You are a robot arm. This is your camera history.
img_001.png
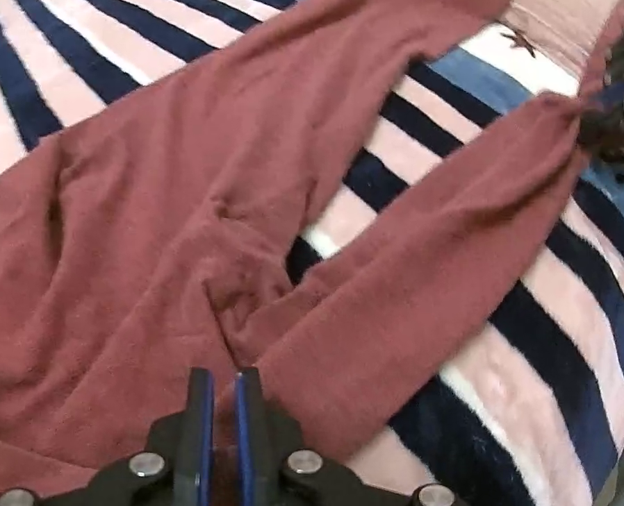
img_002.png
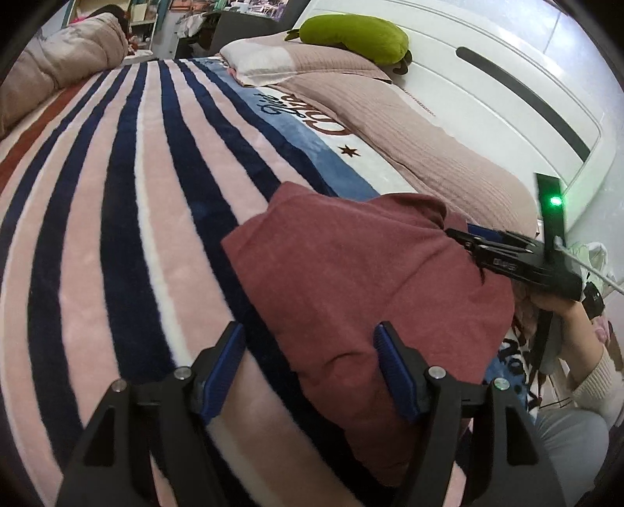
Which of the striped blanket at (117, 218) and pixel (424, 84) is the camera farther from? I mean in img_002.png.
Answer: When the striped blanket at (117, 218) and pixel (424, 84) are compared by camera distance, the farther is pixel (424, 84).
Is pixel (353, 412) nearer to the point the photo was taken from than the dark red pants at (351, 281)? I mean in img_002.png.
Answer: yep
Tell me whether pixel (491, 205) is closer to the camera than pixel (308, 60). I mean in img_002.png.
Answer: yep
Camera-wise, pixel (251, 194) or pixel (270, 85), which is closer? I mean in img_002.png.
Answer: Between pixel (251, 194) and pixel (270, 85), the lens is nearest to pixel (251, 194).
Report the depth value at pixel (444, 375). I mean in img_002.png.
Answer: The estimated depth of pixel (444, 375) from the camera is 2.8 inches.
